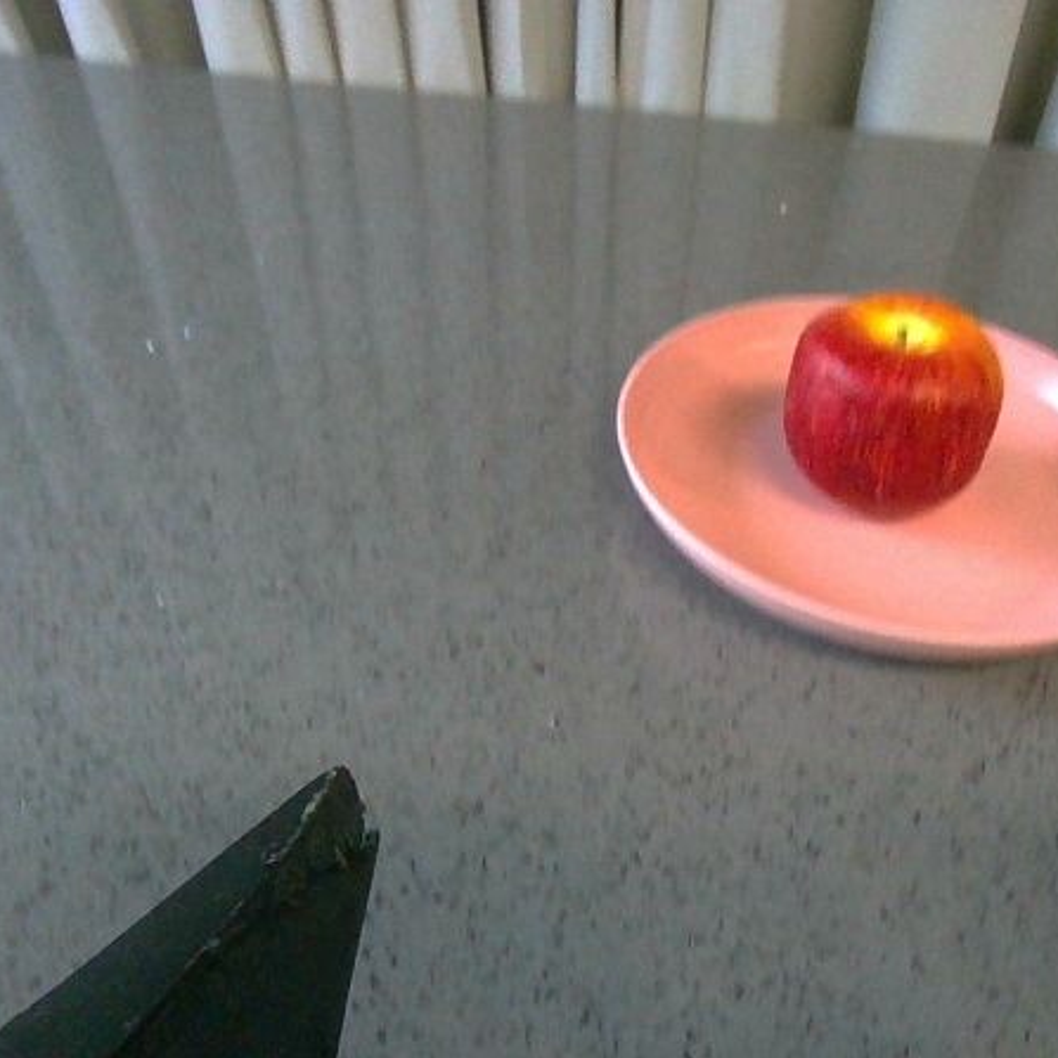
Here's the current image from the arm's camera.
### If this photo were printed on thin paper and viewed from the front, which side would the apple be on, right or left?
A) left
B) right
B

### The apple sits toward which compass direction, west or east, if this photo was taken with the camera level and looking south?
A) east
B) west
B

